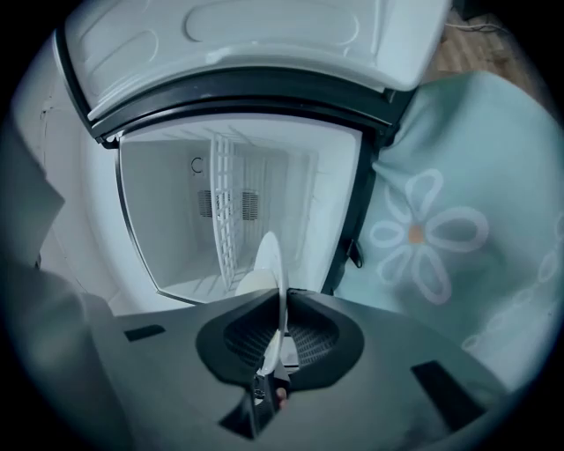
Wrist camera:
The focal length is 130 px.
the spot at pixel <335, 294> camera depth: 26.0 centimetres
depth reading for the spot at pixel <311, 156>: 31.1 centimetres
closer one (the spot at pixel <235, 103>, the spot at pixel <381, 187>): the spot at pixel <235, 103>
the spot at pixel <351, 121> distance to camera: 13.0 centimetres
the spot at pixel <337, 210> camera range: 20.0 centimetres
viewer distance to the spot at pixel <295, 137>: 19.6 centimetres
